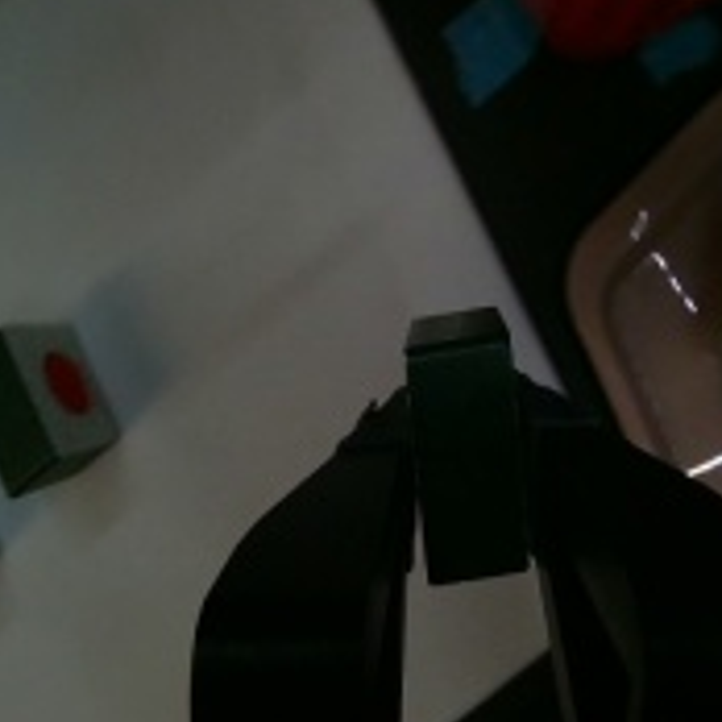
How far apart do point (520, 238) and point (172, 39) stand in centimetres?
14.4

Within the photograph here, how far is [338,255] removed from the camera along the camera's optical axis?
9.51 inches

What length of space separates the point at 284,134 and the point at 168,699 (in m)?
0.168

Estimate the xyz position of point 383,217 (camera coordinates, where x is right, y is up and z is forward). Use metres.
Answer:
(0.009, 0.039, 0.238)

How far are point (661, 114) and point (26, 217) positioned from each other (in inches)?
9.53

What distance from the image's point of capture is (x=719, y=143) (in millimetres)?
200

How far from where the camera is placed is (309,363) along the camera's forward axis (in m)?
0.245

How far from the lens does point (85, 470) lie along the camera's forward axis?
0.266 metres

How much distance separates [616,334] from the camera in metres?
0.221

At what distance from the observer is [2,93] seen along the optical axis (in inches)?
10.55

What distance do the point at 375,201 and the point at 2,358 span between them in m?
0.133

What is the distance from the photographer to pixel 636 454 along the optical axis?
99mm

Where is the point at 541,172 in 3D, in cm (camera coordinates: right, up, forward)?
(6.5, 5.1, 22.6)

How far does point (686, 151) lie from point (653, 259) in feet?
0.099

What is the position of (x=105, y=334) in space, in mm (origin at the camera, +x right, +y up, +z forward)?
(-98, 8, 262)

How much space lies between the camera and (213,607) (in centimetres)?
7.7

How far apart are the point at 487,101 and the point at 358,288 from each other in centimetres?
6.9

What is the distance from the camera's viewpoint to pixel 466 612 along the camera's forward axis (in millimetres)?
239
